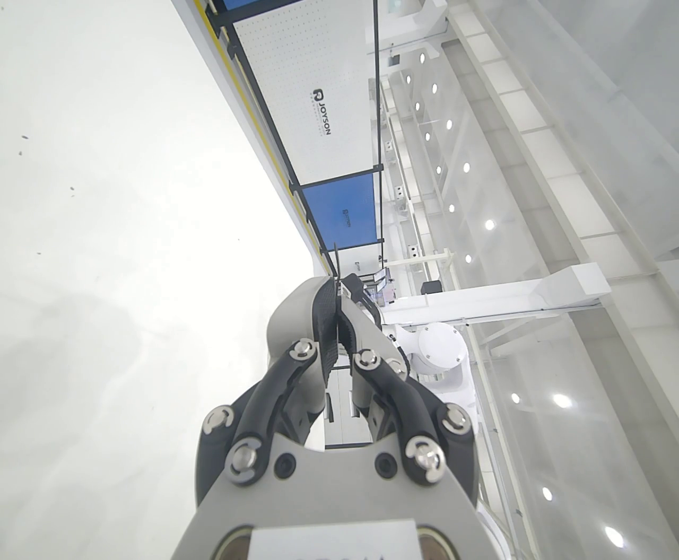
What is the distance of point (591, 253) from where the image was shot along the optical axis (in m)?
3.201

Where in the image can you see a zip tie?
[336, 259]

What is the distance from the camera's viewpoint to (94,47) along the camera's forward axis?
17.4 cm

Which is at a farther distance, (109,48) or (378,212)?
(378,212)

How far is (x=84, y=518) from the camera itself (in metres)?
0.129

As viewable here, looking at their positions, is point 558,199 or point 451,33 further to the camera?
point 451,33

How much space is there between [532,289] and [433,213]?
3.082m

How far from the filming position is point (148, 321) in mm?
195

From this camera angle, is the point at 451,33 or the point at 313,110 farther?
the point at 451,33

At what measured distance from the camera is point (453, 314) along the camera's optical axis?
12.576 ft

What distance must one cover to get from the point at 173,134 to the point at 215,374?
0.864 ft

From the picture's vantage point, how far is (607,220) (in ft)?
10.637

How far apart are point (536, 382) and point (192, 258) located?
5.238 metres

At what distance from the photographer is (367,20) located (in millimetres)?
1719

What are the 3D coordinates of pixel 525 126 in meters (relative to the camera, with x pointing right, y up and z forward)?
(3.122, 2.793, 3.853)

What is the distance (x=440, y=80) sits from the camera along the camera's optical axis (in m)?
5.291

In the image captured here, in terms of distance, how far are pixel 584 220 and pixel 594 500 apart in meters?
3.687

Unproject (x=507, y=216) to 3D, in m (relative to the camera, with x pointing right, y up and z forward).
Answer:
(3.072, 1.428, 4.235)
